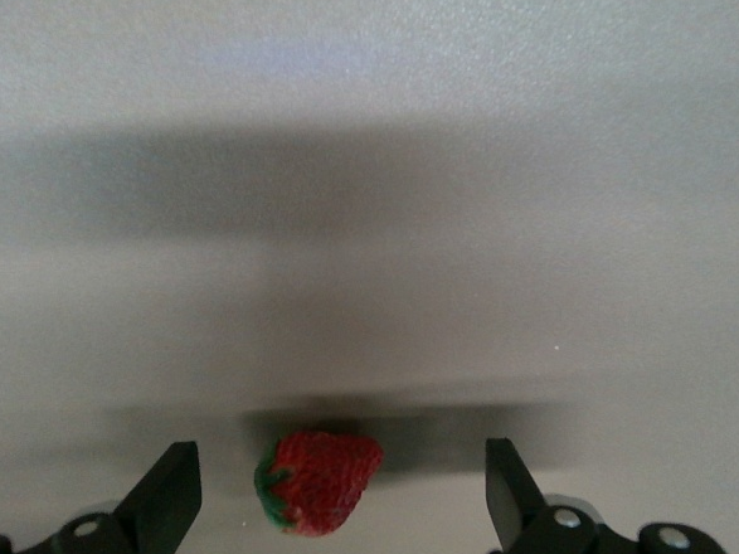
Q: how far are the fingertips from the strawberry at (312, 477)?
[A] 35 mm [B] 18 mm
B

